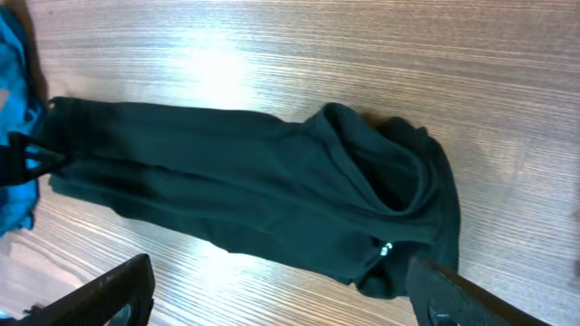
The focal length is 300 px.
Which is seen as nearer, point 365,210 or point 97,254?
point 365,210

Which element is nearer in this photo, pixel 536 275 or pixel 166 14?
pixel 536 275

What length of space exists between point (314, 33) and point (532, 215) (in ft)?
0.901

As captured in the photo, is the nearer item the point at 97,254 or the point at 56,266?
the point at 97,254

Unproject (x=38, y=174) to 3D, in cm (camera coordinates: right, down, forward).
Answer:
(-31.7, 1.5, 37.0)

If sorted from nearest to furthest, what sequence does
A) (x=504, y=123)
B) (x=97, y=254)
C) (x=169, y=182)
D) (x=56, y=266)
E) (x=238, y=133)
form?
(x=504, y=123)
(x=238, y=133)
(x=169, y=182)
(x=97, y=254)
(x=56, y=266)

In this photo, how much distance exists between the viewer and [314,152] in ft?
0.967

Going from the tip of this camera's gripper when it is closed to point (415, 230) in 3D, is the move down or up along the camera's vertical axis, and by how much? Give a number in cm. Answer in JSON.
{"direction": "down", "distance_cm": 2.7}

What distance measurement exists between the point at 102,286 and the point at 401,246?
276 millimetres

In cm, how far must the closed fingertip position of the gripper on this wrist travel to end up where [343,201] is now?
20.7

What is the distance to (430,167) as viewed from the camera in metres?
0.259

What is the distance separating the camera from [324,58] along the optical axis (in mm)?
311

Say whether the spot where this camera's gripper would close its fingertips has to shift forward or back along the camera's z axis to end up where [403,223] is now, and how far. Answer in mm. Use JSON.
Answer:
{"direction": "forward", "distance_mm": 174}

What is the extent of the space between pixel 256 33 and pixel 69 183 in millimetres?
376

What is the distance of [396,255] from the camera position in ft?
0.960

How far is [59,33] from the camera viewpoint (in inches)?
17.31

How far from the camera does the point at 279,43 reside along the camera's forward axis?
0.326 meters

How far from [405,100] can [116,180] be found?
397mm

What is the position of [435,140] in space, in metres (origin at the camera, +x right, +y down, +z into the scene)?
(0.144, -0.021, 0.285)

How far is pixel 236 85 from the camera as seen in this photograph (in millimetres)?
351

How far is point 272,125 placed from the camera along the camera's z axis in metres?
0.336

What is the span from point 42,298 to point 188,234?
406 mm

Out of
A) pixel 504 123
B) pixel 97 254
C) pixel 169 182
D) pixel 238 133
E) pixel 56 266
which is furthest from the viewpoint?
pixel 56 266

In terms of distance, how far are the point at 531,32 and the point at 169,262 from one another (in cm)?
49.6

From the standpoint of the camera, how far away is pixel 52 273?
0.537 metres

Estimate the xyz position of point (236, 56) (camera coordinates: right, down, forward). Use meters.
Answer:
(-0.060, -0.125, 0.346)

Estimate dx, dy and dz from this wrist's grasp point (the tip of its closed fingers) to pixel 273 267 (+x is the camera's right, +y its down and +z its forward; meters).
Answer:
(-0.017, 0.098, 0.276)
